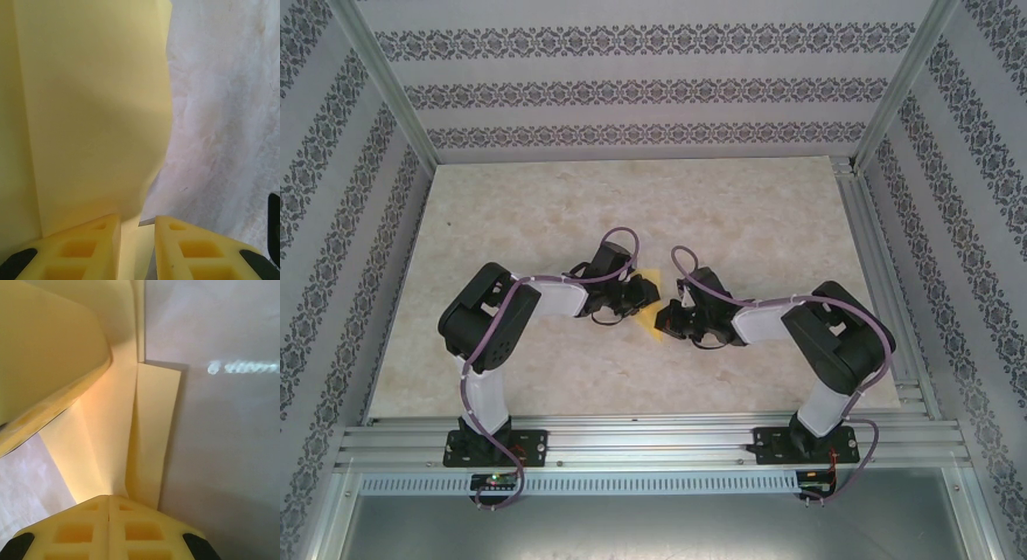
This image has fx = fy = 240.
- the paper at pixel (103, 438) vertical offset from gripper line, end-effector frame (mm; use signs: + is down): -23
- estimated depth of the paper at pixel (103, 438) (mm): 96
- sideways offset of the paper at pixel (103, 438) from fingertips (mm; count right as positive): -3
